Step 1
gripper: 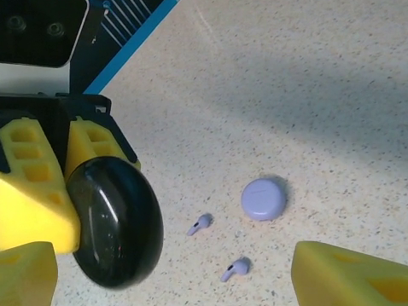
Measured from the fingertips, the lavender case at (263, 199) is 11.7 inches away.
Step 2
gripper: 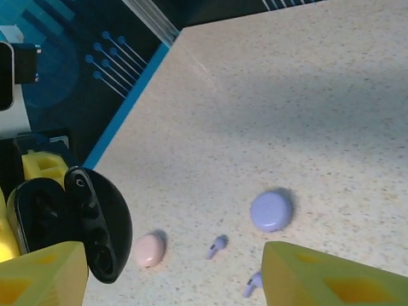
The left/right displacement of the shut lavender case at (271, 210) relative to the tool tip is 4.6 inches to the right.
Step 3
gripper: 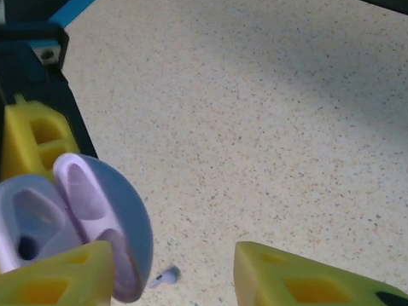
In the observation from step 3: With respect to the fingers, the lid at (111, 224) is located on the left.
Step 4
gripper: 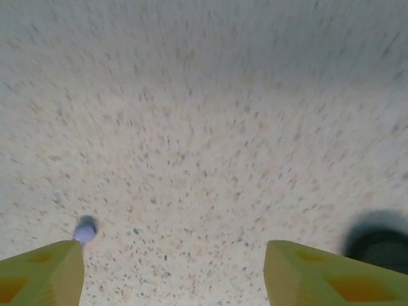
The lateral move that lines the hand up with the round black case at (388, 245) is 5.4 inches to the right.
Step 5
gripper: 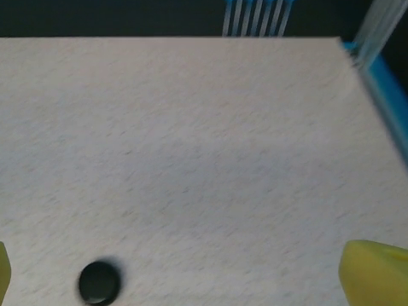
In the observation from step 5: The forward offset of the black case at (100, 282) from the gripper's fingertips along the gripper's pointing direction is 7.1 inches.
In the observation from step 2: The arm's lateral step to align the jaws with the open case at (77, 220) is 1.5 inches to the left.
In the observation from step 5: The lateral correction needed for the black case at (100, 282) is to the left.
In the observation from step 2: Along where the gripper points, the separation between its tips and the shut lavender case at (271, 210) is 9.4 inches.
